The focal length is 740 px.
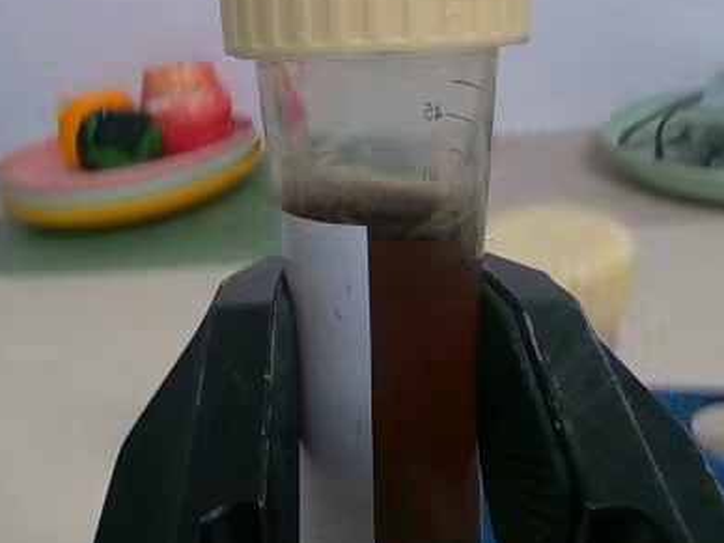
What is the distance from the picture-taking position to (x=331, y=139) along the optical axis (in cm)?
7.4

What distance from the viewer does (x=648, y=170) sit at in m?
0.459

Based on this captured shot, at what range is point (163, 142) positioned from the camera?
520mm

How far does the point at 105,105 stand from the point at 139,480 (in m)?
0.536

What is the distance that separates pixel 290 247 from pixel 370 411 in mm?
20

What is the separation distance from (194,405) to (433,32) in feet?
0.133

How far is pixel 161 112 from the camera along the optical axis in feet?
1.735

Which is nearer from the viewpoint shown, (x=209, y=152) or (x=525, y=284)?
(x=525, y=284)

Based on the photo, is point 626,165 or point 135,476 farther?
point 626,165

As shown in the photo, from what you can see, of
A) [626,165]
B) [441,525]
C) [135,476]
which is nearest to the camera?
[135,476]

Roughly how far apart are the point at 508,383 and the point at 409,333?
11 mm

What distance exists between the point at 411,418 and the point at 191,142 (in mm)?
480

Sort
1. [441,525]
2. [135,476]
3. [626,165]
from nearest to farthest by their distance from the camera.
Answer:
[135,476]
[441,525]
[626,165]

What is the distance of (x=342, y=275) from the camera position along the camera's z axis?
7.8 centimetres

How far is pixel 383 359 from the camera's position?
0.079 m

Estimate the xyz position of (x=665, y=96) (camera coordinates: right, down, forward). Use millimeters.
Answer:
(221, -129, 547)

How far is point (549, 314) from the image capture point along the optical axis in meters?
0.076

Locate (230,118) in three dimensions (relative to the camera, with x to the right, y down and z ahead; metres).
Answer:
(-0.101, -0.118, 0.557)

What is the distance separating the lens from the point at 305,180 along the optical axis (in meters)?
0.078

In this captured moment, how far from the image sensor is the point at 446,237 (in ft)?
0.253

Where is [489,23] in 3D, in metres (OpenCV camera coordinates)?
(0.012, -0.024, 0.071)
